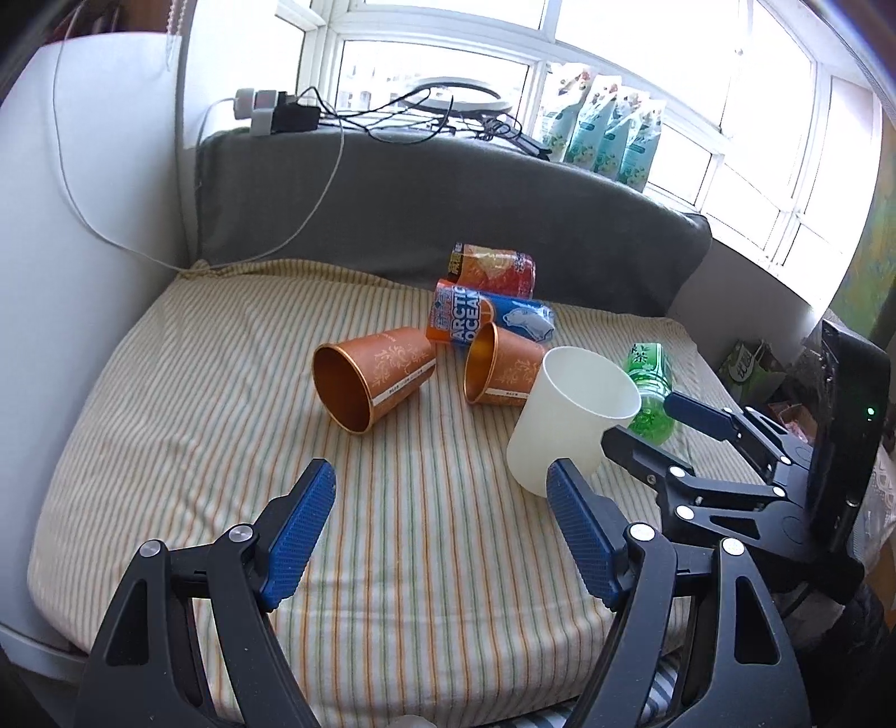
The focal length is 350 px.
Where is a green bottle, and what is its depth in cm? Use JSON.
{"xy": [648, 362], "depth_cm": 30.5}
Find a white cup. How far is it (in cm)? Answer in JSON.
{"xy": [577, 385], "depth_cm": 24.1}
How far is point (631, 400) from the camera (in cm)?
20.7
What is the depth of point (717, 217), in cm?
107.1
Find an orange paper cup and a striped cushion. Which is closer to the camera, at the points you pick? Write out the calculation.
Orange paper cup: pixel (365, 375), depth ≈ 22.3 cm
Striped cushion: pixel (443, 602), depth ≈ 17.3 cm
Compare the depths: 17.3 < 22.3
Closer: striped cushion
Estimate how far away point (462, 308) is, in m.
0.317
